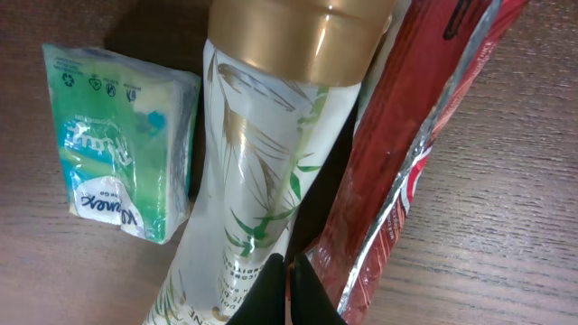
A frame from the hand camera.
Prompt: distance from the spot at pixel x=304, y=128 to the spot at pixel x=577, y=94? I need it in centimeters.
Response: I get 10.2 cm.

Prompt: If I'm looking through this camera, how far away is the spot at pixel x=577, y=94? I need it in centimeters.
Response: Looks like 10.4 cm.

Prompt: Depth comparison between the spot at pixel x=199, y=129 and the spot at pixel x=304, y=128: which is farther?
Response: It would be the spot at pixel x=199, y=129.

Prompt: The spot at pixel x=135, y=110 closer than 15 cm to the lens? (yes/no)
Response: yes

Prompt: Identify whichever of the spot at pixel x=535, y=208 and the spot at pixel x=87, y=239 lies farther from the camera.
Response: The spot at pixel x=87, y=239, by depth.

Prompt: If you stretched a string from the spot at pixel x=135, y=110 straight to the spot at pixel x=387, y=78, how long would it be? I need it in centimeters.
Response: Approximately 8.6 cm.

